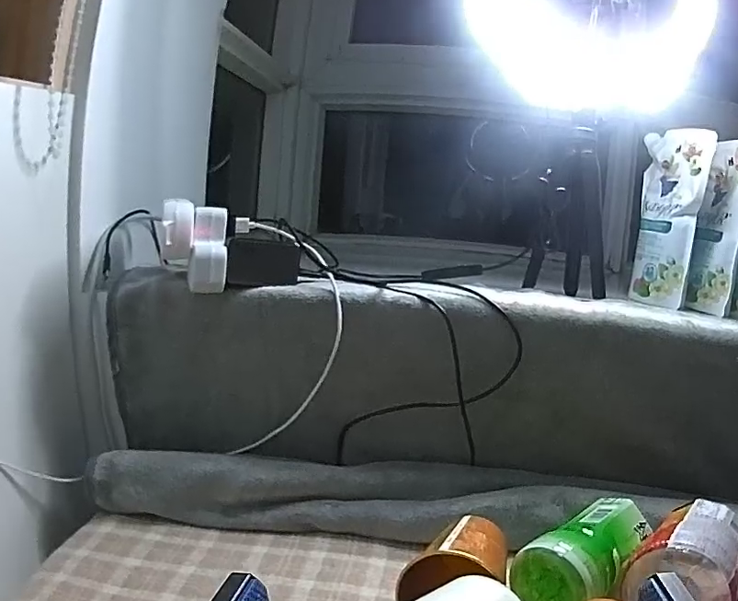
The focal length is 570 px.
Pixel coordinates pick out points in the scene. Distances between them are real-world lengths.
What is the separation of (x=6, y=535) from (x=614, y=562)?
1.660 ft

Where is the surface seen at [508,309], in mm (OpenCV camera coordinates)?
(114, 6, 458)

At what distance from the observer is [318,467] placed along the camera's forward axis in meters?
0.466

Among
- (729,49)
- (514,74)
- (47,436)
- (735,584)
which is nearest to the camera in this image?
(735,584)

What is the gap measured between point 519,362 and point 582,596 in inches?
7.98

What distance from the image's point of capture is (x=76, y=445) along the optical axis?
52.8 cm

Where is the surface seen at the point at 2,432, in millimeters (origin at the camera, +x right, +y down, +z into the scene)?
(-327, 92, 414)

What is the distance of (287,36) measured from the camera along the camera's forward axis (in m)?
1.163

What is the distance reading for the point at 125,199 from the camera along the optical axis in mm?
596

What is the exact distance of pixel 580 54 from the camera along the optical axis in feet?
1.691

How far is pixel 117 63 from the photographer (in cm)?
53.7

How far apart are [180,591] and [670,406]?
0.433 meters

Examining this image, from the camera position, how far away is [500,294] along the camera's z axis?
477mm

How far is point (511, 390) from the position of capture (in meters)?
0.461

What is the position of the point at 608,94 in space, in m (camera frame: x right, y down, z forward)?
(0.227, -0.218, 0.509)

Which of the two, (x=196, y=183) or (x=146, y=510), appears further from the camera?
(x=196, y=183)

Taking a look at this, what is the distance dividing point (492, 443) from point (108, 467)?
34.6 centimetres

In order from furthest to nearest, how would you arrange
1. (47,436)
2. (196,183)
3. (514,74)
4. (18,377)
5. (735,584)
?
(196,183)
(514,74)
(47,436)
(18,377)
(735,584)

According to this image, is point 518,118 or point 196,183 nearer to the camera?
point 196,183

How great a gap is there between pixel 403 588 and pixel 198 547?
19.0 cm

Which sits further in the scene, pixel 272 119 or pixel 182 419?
pixel 272 119

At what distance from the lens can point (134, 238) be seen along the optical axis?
2.011ft

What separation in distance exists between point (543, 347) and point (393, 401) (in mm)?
135
